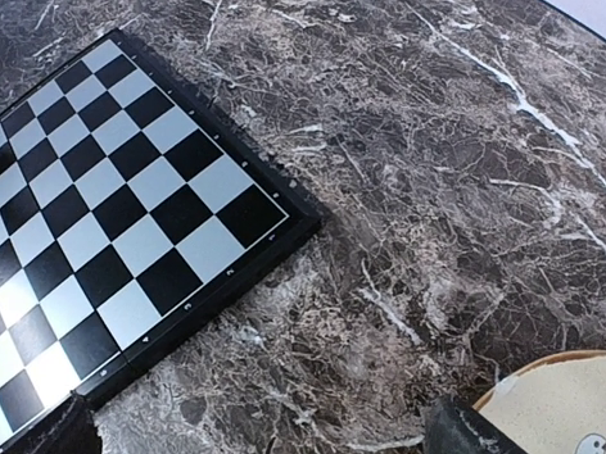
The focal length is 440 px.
Q1. Say whether point (478, 160) sits closer to the lens than point (16, 358) does.
(A) Yes
(B) No
A1. (B)

Q2. please estimate depth for point (405, 393)
(A) 38 cm
(B) 23 cm
A2. (B)

Q3. Is point (488, 223) farther from the camera than point (189, 48), or is it the other way around?
(A) point (189, 48)
(B) point (488, 223)
A3. (A)

